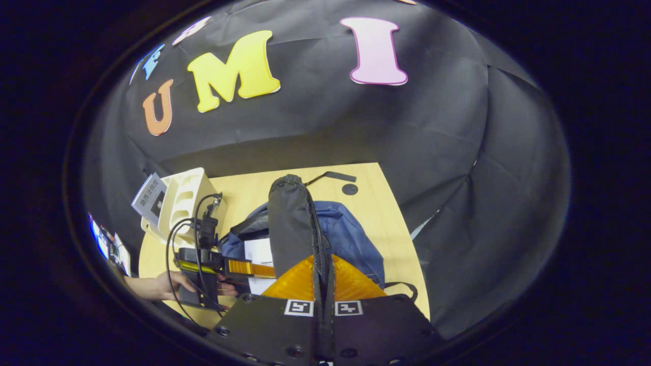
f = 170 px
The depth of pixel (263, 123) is 494 millimeters.
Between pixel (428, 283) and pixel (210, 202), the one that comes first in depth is pixel (210, 202).
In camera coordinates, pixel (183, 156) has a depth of 562 millimeters.
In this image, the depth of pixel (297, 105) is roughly 442 millimeters.
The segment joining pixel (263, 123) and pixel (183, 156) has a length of 464 millimeters.
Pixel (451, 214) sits 634 millimeters from the camera.
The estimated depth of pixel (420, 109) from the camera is 399 millimeters.
